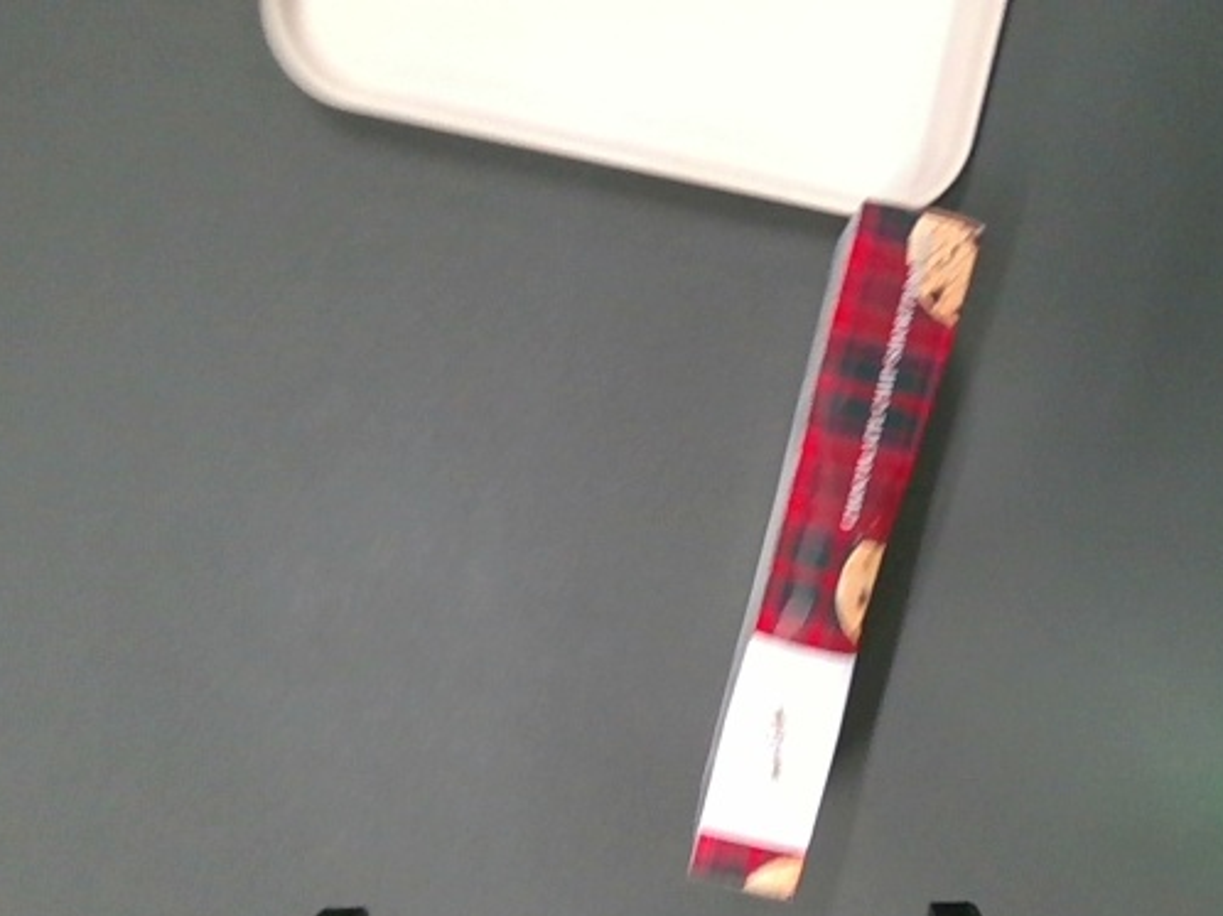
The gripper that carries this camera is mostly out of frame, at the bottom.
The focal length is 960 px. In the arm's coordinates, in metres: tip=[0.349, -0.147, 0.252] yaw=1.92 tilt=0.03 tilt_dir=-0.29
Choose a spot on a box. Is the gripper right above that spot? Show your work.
Box: at (831, 553)
Going straight down, the gripper lands at: (691, 615)
Gap right in the image ≈ 0.050 m
Gap up in the image ≈ 0.037 m
Image right, in the arm's axes = (cos(yaw), sin(yaw)) = (cos(1.92), sin(1.92)) = (-0.342, 0.940)
Image up, in the arm's axes = (-sin(yaw), cos(yaw)) = (-0.940, -0.342)
Move = gap right * image right + gap up * image up = 0.050 * (-0.342, 0.940) + 0.037 * (-0.940, -0.342) = (-0.052, 0.034) m
Goal = tip + move = (0.349, -0.147) + (-0.052, 0.034) = (0.297, -0.113) m
Distance to move = sqrt((-0.052)^2 + 0.034^2) = 0.062 m
Lined up (within 0.02 m)? 0.062 >= 0.02, so no
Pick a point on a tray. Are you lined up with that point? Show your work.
Tray: at (656, 87)
Going straight down, the gripper lands at: (691, 615)
Gap right in the image ≈ -0.010 m
Gap up in the image ≈ 0.207 m
Image right, in the arm's axes = (cos(yaw), sin(yaw)) = (cos(1.92), sin(1.92)) = (-0.342, 0.940)
Image up, in the arm's axes = (-sin(yaw), cos(yaw)) = (-0.940, -0.342)
Move = gap right * image right + gap up * image up = -0.010 * (-0.342, 0.940) + 0.207 * (-0.940, -0.342) = (-0.191, -0.080) m
Goal = tip + move = (0.349, -0.147) + (-0.191, -0.080) = (0.158, -0.227) m
Distance to move = sqrt((-0.191)^2 + (-0.080)^2) = 0.207 m
Lined up (within 0.02 m)? 0.207 >= 0.02, so no
